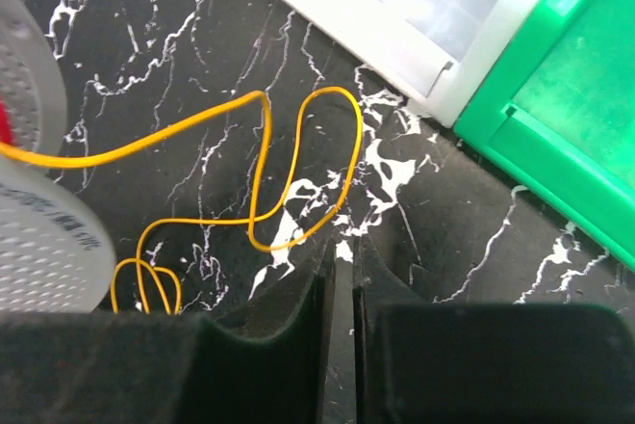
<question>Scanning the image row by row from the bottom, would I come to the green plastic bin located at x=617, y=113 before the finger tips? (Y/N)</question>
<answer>N</answer>
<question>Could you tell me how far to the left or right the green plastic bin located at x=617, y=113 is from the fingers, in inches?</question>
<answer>right by 5.0</answer>
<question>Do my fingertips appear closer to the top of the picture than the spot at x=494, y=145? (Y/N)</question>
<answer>N</answer>
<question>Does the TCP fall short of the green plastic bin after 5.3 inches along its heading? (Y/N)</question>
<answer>N</answer>
